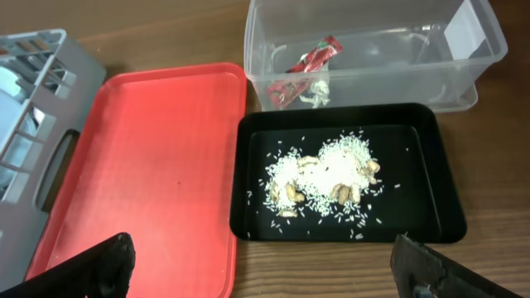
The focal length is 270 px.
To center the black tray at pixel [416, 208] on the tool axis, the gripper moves 19.7 cm to the right and 14.1 cm down.
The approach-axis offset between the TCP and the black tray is 20.9 cm.
